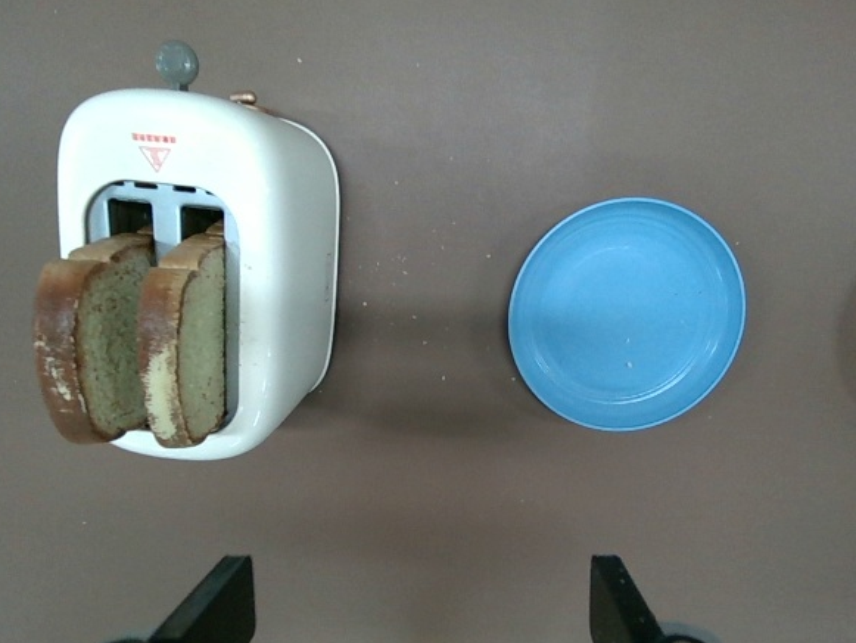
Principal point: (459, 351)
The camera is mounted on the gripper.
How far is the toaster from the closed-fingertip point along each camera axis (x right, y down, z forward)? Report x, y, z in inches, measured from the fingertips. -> (-5.7, -6.6, 5.8)
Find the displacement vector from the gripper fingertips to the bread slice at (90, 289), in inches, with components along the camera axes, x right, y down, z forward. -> (-6.7, -3.6, 4.4)
